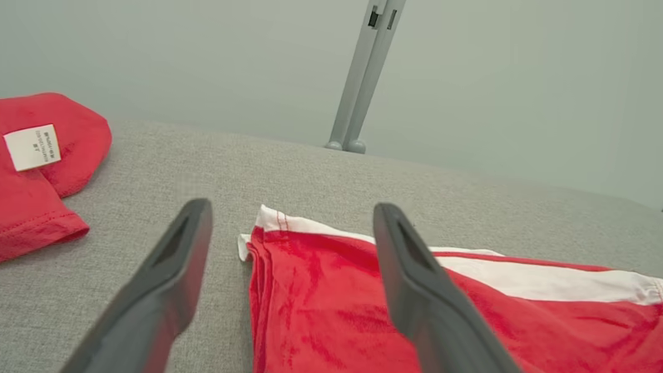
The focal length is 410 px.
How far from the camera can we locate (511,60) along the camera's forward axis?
805mm

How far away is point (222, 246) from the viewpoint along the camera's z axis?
0.27 m

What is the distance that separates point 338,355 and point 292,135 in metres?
0.61

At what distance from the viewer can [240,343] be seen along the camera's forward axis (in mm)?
212

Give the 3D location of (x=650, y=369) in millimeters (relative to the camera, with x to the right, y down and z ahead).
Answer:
(191, 110, 256)

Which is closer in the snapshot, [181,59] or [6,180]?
[6,180]

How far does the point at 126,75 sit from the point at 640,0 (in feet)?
3.07

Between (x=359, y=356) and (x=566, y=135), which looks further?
(x=566, y=135)

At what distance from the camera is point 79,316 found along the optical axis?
0.640 feet

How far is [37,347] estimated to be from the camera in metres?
0.18

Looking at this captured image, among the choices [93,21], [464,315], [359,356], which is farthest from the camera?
[93,21]

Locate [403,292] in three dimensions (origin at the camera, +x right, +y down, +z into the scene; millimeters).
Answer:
(14, 21, 82)

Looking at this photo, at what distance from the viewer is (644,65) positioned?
87.5 cm

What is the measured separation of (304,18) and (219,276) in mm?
536

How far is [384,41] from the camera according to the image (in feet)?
2.39

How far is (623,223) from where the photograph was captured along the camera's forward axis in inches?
20.11

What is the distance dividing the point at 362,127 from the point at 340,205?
0.48 m

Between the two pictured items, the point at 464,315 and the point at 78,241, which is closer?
the point at 464,315

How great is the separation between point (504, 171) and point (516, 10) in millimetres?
341

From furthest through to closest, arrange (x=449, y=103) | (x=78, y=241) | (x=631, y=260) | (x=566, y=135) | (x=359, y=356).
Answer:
(x=566, y=135)
(x=449, y=103)
(x=631, y=260)
(x=78, y=241)
(x=359, y=356)

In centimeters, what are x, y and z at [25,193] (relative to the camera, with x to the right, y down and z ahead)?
(-18.3, 0.4, 21.9)

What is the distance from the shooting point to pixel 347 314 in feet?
0.68

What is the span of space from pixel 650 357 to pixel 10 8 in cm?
83.3
